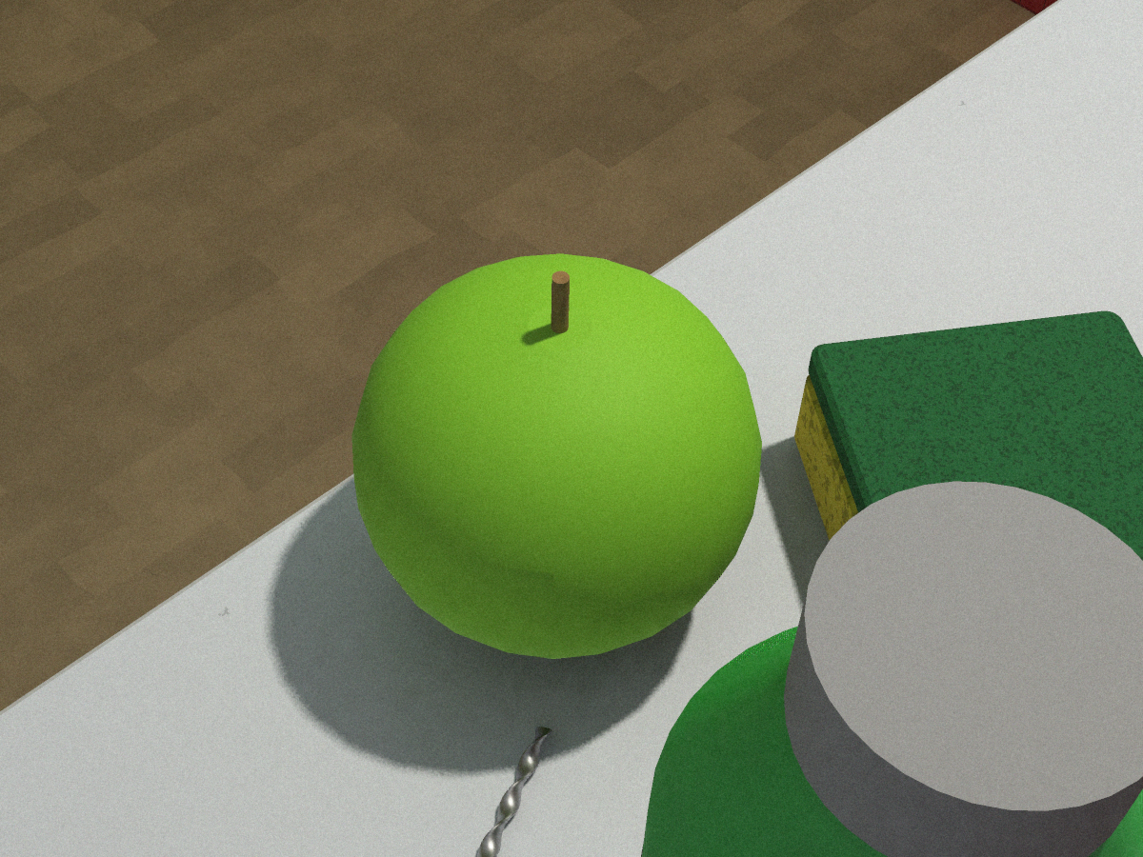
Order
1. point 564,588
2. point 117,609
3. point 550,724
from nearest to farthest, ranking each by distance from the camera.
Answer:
point 564,588, point 550,724, point 117,609

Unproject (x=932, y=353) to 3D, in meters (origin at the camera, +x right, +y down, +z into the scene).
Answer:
(0.062, -0.013, 0.272)

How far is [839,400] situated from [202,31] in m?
1.708

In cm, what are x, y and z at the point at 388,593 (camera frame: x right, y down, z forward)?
(-3.1, 2.8, 26.8)

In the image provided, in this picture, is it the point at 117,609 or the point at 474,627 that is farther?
the point at 117,609

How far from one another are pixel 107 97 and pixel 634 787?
166.0 cm

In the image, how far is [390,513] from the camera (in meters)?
0.232

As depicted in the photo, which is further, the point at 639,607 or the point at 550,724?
the point at 550,724

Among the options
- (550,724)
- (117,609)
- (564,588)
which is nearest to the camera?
(564,588)

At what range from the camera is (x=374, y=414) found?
0.235 m

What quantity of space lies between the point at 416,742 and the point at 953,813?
0.146m

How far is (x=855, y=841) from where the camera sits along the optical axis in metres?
0.129

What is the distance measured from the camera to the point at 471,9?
187.8 cm

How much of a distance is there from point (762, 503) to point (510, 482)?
0.076m

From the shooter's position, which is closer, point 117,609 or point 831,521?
point 831,521

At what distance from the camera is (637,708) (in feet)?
0.838

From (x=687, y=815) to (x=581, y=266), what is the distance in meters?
0.112

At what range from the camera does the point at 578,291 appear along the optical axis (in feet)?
0.765

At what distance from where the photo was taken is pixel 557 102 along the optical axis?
69.82 inches

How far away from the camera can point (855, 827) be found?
12.6 centimetres

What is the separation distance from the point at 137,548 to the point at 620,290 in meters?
1.215

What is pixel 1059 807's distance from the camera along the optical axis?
11.5 centimetres

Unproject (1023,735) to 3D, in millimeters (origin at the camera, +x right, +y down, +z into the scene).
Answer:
(34, 23, 118)
